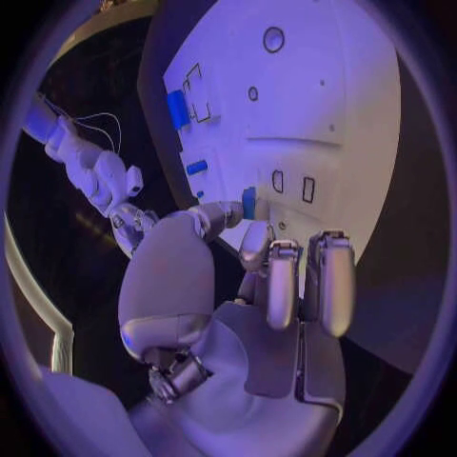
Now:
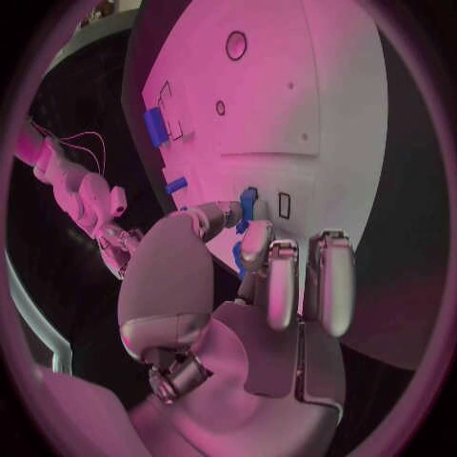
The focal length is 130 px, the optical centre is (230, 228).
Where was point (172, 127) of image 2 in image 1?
[199, 108]
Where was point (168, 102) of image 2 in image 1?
[195, 84]
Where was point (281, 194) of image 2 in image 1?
[306, 179]
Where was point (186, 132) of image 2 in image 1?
[213, 114]
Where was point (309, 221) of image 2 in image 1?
[330, 206]
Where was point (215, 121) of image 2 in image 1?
[246, 105]
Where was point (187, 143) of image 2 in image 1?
[211, 126]
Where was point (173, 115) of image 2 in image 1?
[201, 97]
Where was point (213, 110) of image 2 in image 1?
[245, 95]
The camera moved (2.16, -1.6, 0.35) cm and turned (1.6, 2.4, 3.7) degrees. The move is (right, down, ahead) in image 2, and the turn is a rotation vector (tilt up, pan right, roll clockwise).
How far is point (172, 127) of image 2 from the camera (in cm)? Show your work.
Same point in image 1: (199, 108)
Lens distortion: too large to triangulate
Depth by eye: about 15.8 cm
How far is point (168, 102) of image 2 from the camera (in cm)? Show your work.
Same point in image 1: (195, 84)
Lens distortion: too large to triangulate
Depth by eye: about 13.7 cm
